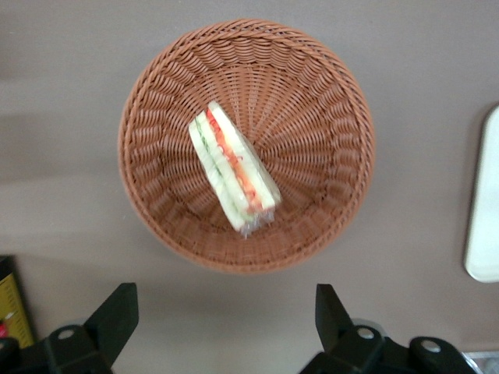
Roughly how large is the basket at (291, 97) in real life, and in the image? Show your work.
Real span ≈ 28.8 cm
Edges: (156, 56), (336, 236)
Apparent span = √((336 − 156)² + (236 − 56)²) = 255 px
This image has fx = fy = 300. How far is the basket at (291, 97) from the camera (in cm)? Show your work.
Distance = focal length × real span ÷ apparent span = 300 × 28.8 ÷ 255 = 33.9 cm
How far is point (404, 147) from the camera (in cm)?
40.0
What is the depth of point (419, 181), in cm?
41.4
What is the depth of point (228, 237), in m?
0.41
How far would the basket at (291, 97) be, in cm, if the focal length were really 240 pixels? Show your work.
Distance = focal length × real span ÷ apparent span = 240 × 28.8 ÷ 255 = 27.1 cm
